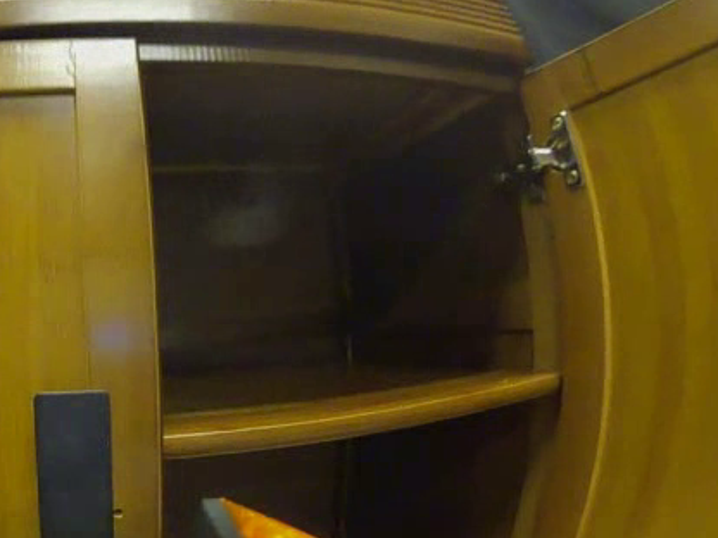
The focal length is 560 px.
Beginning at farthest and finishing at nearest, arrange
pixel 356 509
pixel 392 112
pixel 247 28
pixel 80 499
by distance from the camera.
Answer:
1. pixel 356 509
2. pixel 392 112
3. pixel 247 28
4. pixel 80 499

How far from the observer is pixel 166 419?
0.287m

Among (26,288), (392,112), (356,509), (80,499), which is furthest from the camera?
(356,509)

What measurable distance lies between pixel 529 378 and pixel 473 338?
0.108 meters

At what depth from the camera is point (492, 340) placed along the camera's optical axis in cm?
44.3

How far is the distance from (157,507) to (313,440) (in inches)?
3.55

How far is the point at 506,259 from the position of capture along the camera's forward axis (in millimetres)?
427

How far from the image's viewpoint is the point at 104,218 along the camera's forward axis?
0.232m

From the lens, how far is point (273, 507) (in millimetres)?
641

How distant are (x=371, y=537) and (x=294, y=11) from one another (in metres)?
0.590

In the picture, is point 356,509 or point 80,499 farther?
point 356,509

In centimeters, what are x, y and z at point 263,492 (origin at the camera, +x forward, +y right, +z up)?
(63.5, -9.3, -31.0)

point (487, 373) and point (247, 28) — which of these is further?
point (487, 373)

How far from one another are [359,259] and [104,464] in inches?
18.83

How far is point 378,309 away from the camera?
0.614 m

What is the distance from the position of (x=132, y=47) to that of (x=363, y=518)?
1.987 feet

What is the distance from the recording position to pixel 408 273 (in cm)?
56.2

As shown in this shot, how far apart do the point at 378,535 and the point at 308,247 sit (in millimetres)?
390

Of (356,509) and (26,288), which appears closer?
(26,288)

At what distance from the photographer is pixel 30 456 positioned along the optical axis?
20.2cm

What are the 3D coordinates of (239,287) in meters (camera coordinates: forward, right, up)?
(0.622, -0.137, -0.023)

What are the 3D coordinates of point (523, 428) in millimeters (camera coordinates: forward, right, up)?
(402, 140, -129)

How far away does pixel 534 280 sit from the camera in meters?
0.399
